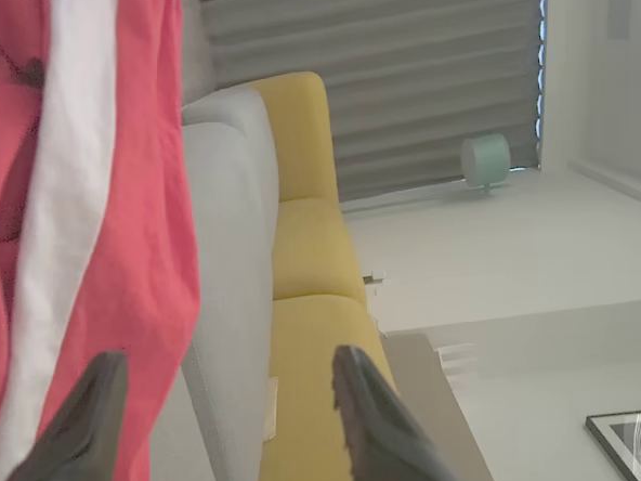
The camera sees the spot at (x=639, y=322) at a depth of 2.21 metres.
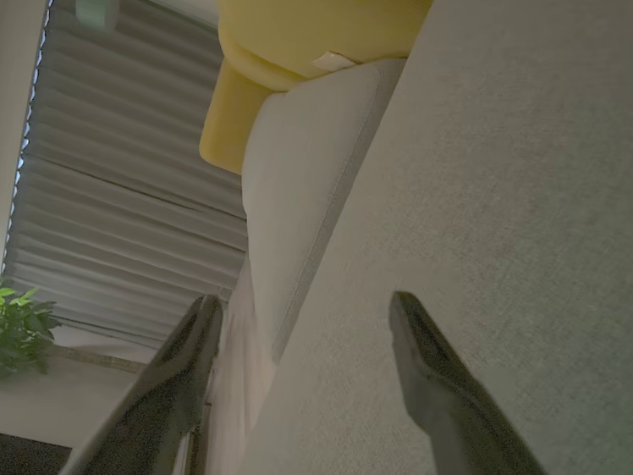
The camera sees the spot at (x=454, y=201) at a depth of 0.24 metres.
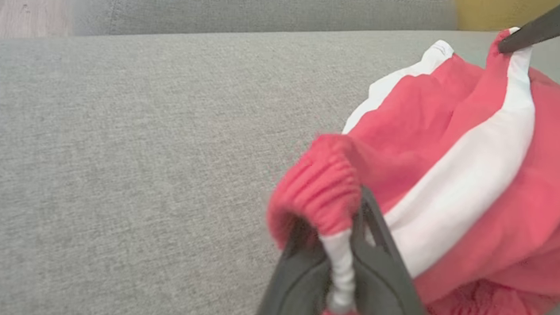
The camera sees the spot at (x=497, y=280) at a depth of 0.13 metres.
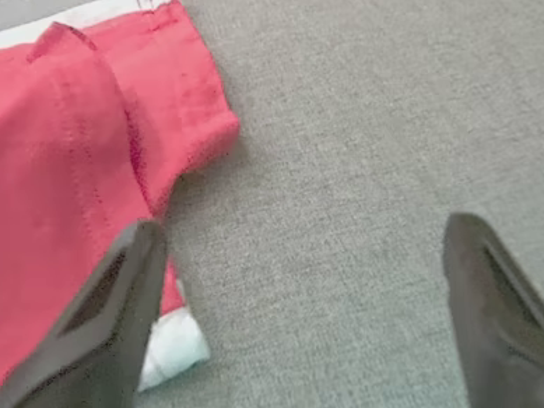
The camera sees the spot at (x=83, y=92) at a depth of 0.20 metres.
